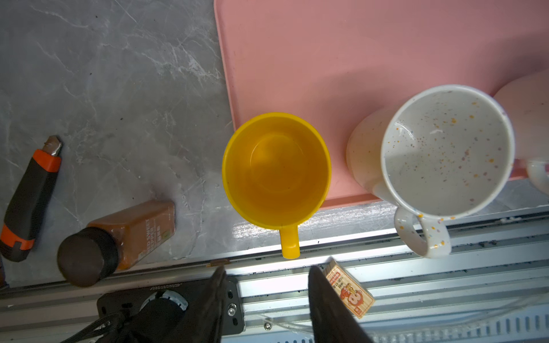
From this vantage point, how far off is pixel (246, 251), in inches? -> Approx. 10.1 inches.
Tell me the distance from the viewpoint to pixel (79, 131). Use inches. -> Approx. 10.2 inches.
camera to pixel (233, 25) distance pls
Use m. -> Approx. 0.232 meters.
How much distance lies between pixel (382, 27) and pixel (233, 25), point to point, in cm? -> Approx. 17.4 centimeters.
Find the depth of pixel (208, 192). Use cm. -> Approx. 25.2 centimeters.
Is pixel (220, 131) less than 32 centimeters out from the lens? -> Yes.
